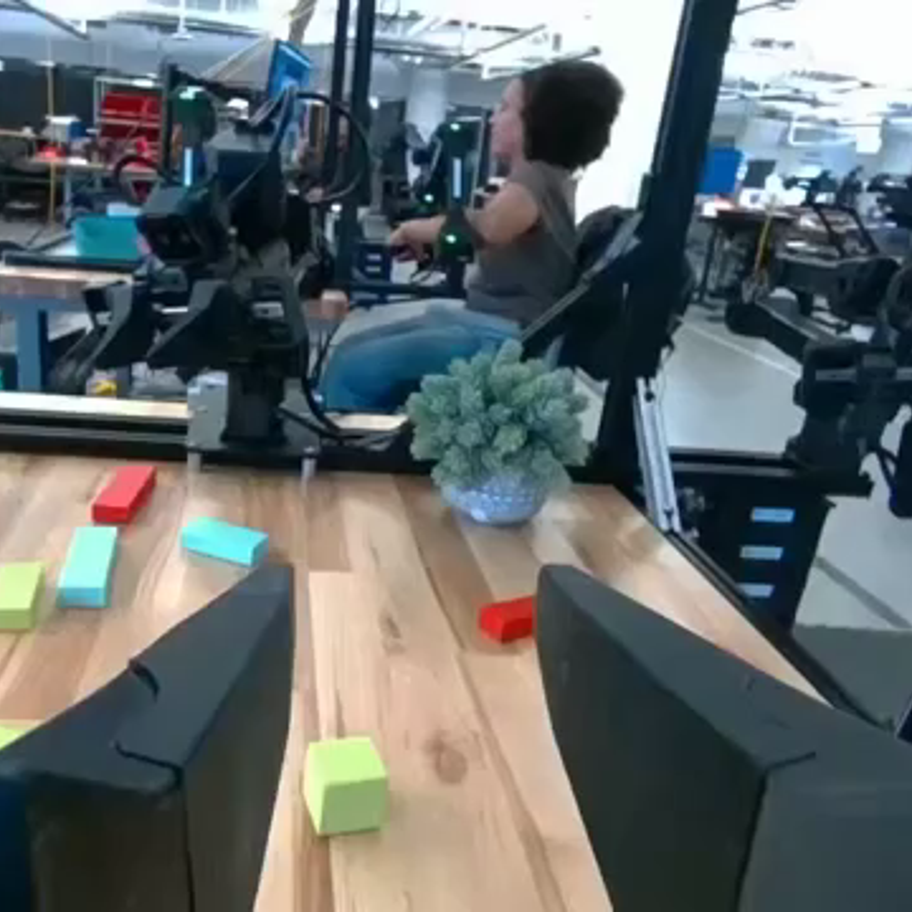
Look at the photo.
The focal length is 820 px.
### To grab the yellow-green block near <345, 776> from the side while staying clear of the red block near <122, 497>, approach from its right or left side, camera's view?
right

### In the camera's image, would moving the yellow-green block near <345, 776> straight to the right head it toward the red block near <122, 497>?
no

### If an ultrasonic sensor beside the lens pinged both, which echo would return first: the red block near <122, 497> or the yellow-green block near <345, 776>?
the yellow-green block

